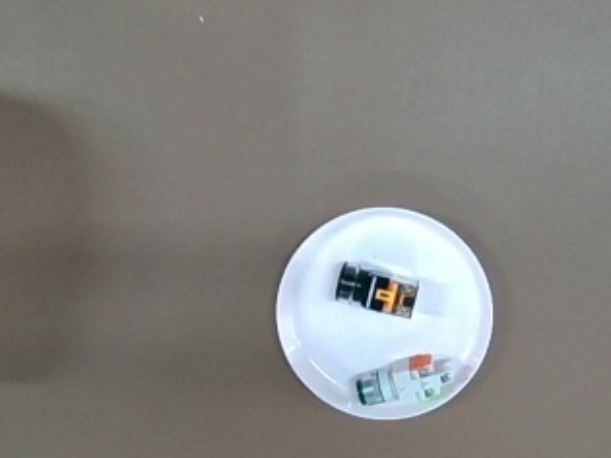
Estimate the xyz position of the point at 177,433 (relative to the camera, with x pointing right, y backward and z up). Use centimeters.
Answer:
(-11.5, -69.2, -18.7)

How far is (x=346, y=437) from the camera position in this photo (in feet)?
2.189

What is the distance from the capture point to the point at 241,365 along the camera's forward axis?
0.676m

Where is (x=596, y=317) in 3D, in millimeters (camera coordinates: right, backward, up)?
(251, -620, -76)

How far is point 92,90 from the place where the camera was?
0.673 metres

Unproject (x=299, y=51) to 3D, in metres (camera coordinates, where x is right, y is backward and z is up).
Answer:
(-0.003, -0.641, 0.147)

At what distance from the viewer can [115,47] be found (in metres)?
0.666

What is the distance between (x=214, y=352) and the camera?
67.9 centimetres

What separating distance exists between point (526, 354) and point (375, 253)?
0.159 m

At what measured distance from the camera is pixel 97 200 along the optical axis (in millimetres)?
682

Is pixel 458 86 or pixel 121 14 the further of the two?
pixel 121 14

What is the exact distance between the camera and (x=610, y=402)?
0.625 metres

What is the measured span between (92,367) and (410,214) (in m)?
0.320

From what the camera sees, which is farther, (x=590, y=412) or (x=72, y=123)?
(x=72, y=123)

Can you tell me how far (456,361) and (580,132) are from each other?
0.220m

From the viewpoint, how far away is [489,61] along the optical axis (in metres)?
0.615

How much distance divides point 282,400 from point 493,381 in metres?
0.189

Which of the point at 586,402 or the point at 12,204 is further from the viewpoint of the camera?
the point at 12,204

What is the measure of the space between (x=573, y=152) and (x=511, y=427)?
0.246 m

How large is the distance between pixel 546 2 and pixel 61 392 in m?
0.545

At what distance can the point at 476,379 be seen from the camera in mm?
643
